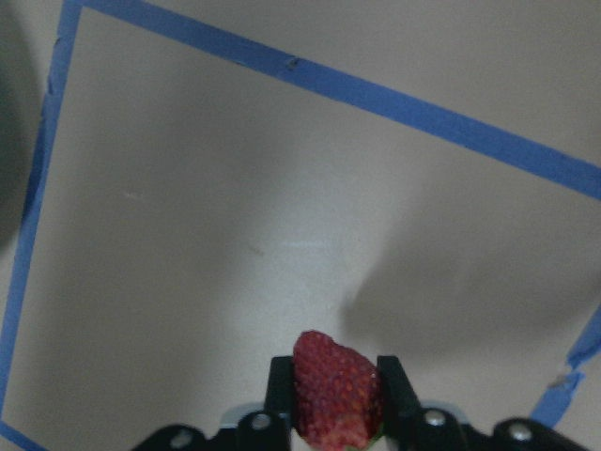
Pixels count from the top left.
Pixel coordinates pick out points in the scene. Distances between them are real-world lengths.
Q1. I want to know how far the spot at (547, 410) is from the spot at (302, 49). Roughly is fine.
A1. 16cm

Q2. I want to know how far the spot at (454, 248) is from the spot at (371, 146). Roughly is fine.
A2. 5cm

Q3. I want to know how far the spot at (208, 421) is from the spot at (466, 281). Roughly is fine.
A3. 13cm

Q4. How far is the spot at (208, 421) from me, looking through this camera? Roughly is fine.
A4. 20cm

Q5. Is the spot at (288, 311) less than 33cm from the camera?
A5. yep

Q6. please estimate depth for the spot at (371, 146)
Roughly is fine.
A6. 16cm

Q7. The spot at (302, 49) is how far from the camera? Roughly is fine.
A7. 16cm

